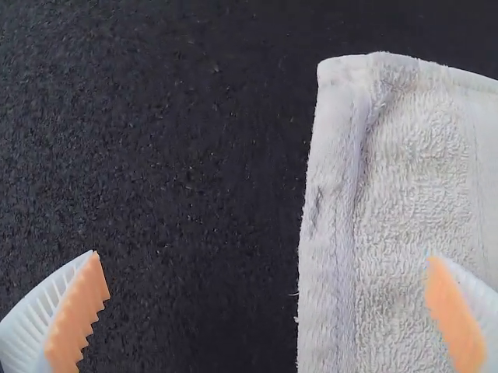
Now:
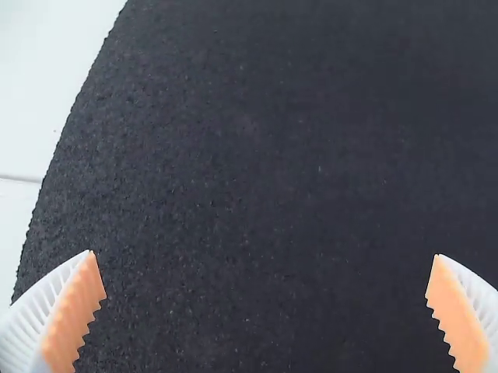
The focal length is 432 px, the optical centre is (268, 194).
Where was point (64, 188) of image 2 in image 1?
out of view
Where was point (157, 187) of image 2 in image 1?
out of view
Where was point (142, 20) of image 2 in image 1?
out of view
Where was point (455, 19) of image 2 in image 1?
out of view
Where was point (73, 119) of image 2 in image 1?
out of view
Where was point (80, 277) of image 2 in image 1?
on the gripper
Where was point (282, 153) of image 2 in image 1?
[127, 343]
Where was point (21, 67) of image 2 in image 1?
out of view
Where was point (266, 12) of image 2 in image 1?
[106, 18]
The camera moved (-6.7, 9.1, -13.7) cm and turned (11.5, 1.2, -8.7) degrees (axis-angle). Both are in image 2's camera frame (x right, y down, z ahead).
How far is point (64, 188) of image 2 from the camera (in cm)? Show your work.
Same point in image 1: out of view, so can't triangulate
Estimated depth ≈ 23.1 cm
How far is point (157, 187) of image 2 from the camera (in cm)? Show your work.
Same point in image 1: out of view, so can't triangulate
Estimated depth ≈ 23.6 cm
